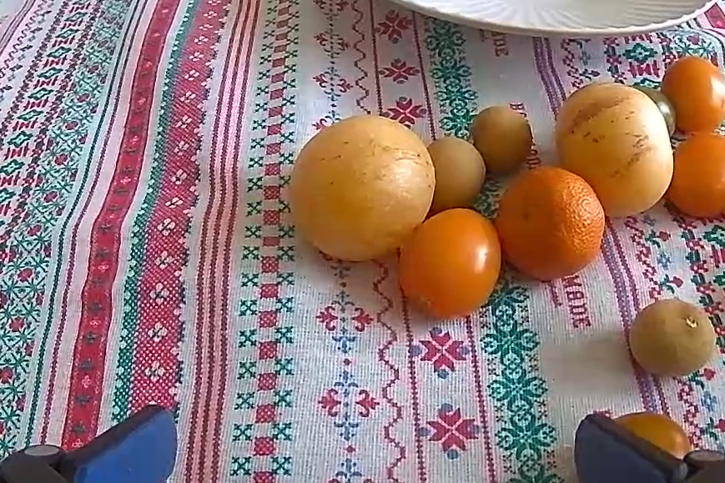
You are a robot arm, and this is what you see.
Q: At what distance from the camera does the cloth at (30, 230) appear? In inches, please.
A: approx. 9.3 inches
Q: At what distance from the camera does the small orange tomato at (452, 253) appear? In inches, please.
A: approx. 7.7 inches
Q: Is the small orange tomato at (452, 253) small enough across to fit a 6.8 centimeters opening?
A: yes
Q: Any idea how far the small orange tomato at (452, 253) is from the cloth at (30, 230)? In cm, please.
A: approx. 17.6 centimeters
